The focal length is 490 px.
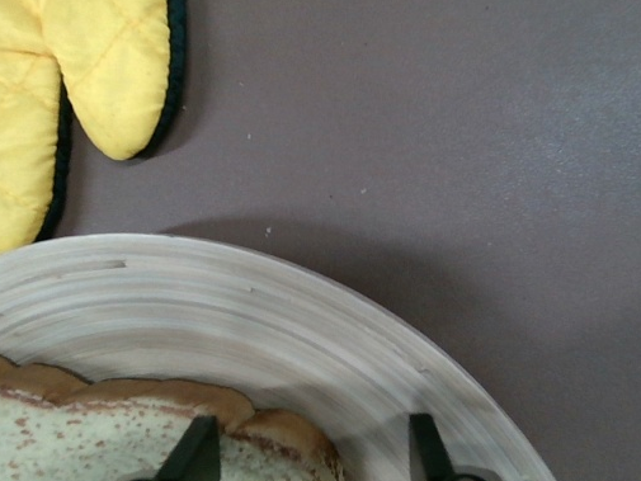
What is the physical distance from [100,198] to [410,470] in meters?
0.16

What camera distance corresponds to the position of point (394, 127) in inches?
7.12

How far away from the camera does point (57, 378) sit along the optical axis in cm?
17.6

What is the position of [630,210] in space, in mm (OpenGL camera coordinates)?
(107, 11, -164)

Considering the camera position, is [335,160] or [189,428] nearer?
[189,428]

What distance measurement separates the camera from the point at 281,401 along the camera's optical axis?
0.17 m

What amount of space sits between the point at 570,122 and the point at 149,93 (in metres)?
0.15

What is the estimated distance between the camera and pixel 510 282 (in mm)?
174

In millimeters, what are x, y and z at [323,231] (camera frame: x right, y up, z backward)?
(1, 3, -188)

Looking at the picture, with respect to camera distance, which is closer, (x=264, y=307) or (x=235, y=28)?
(x=264, y=307)

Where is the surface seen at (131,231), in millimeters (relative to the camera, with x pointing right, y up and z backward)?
(-77, 4, -204)

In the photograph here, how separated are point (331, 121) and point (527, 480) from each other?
0.460 ft

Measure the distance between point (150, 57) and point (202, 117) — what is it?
2.8 centimetres

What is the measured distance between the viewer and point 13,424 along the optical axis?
16.5cm

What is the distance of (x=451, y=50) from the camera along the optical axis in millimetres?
176

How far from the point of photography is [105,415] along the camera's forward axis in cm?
16.1

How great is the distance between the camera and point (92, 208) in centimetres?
20.9

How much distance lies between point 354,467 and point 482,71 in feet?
0.49

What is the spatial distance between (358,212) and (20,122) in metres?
0.14

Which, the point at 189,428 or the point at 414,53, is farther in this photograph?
the point at 414,53

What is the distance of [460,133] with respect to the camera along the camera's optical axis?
17.6 centimetres
